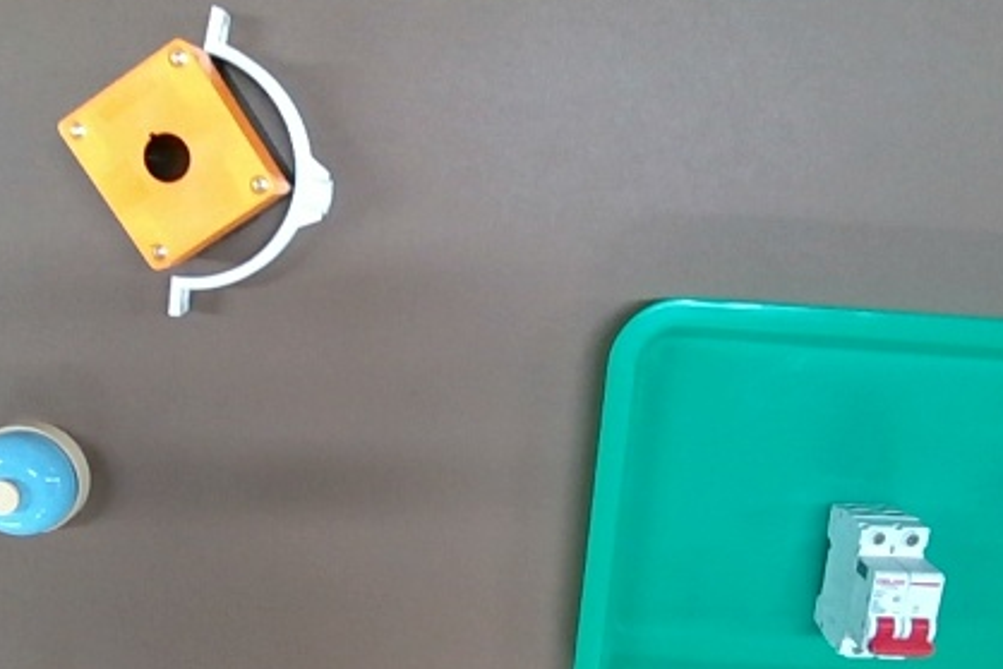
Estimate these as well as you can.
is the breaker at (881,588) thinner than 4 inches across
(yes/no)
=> Yes
